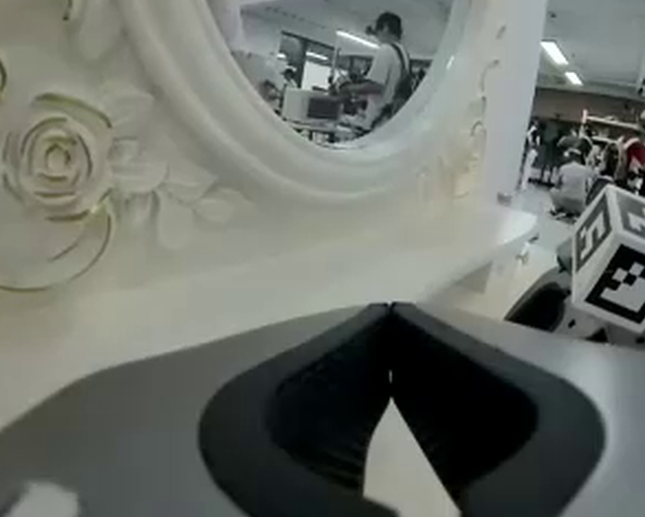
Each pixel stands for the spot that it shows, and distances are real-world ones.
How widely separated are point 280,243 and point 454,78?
13.08 inches

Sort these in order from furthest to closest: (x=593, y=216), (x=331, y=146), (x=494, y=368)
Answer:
(x=331, y=146) > (x=593, y=216) > (x=494, y=368)

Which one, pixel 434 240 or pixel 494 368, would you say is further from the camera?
pixel 434 240

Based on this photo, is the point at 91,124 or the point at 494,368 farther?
the point at 91,124

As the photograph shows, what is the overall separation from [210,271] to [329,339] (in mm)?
198

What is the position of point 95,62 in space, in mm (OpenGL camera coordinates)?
(-131, 95, -150)

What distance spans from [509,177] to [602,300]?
23.24 inches

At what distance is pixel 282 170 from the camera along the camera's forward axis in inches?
10.16

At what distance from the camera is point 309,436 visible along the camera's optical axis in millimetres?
85

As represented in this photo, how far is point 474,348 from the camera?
7.9cm

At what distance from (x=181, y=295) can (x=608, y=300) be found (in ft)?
0.981

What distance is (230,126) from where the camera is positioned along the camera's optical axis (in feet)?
0.695

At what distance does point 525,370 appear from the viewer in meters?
0.067

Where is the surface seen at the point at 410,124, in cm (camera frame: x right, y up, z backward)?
(11.0, 16.8, -38.7)

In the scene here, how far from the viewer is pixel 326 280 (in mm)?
288

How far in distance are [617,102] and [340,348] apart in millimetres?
6156

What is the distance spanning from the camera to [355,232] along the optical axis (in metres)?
0.367

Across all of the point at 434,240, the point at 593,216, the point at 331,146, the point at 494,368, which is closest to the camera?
the point at 494,368

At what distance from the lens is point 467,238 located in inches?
16.05

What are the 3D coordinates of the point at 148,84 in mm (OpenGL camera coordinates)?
(-107, 94, -172)

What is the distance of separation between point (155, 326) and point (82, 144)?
0.114 meters

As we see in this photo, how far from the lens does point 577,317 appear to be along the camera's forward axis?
230mm

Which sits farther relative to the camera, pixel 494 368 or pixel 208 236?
pixel 208 236
